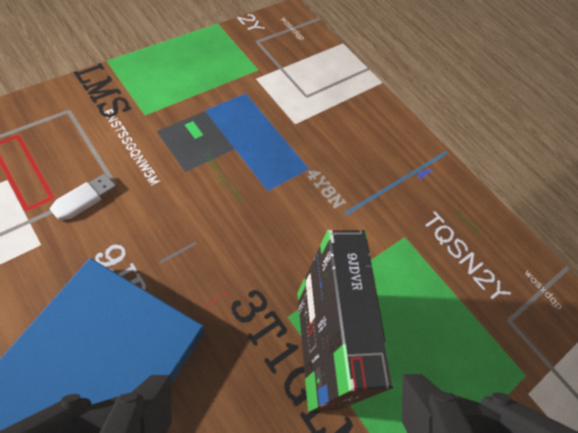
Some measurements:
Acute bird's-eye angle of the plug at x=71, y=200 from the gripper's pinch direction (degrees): 44
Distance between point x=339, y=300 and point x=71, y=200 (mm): 184
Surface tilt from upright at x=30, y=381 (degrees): 90
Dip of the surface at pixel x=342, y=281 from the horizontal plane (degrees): 0
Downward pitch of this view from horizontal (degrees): 60
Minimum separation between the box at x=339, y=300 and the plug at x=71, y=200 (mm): 134
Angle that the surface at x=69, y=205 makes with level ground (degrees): 1
